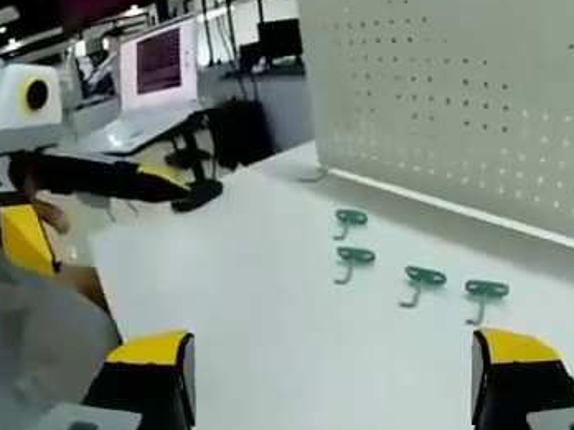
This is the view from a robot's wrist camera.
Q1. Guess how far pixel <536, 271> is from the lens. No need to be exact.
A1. 300 mm

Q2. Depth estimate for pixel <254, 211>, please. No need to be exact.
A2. 540 mm

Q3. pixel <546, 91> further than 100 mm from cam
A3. yes

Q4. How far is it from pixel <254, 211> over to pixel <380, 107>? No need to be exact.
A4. 245 mm

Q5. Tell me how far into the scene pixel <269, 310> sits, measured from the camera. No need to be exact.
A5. 346 mm

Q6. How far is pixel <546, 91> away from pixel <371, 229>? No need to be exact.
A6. 273 mm

